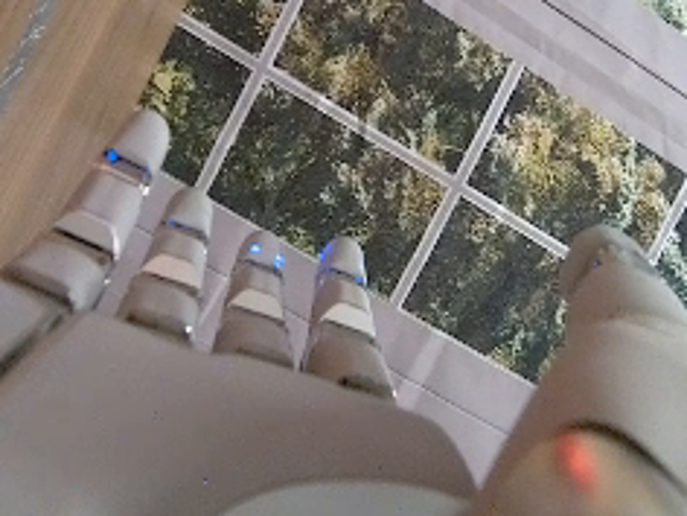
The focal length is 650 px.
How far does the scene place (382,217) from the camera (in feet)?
1.917

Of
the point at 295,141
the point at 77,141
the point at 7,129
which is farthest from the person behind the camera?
the point at 295,141

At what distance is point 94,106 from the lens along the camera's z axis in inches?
17.61

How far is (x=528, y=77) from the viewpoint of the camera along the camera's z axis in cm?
57.3

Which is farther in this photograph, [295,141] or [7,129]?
[295,141]

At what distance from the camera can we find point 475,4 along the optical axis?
0.560 meters

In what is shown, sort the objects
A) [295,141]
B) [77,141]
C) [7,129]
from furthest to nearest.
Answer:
[295,141]
[77,141]
[7,129]

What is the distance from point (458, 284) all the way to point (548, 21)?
0.235 meters

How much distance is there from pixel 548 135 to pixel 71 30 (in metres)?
0.412

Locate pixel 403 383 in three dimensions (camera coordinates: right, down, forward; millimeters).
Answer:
(56, 105, 609)

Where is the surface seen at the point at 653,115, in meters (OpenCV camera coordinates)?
(0.290, -0.124, 0.589)

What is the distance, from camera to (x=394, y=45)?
1.844 ft

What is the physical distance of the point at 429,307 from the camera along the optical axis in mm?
599

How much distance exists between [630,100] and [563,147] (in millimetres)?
75

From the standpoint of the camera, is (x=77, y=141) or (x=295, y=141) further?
(x=295, y=141)

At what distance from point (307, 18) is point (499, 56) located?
6.89 inches

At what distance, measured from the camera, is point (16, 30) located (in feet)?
0.931

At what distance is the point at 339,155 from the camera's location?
57.4 centimetres

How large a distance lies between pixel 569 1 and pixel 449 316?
0.286 m

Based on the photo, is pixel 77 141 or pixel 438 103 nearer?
pixel 77 141

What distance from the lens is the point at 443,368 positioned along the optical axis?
61.0 centimetres

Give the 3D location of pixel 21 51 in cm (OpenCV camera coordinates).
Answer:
(-15.0, -9.0, 30.0)

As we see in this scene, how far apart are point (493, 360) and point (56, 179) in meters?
0.400
